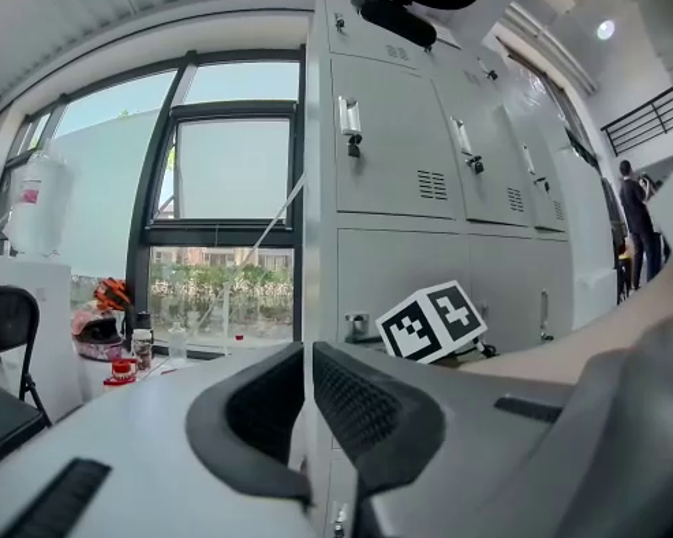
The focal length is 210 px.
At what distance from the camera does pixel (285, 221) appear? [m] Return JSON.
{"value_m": 1.020}
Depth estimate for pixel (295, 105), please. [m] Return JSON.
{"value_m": 1.023}
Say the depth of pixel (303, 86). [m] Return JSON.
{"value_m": 1.049}
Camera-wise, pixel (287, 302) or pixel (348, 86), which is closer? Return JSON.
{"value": "pixel (348, 86)"}
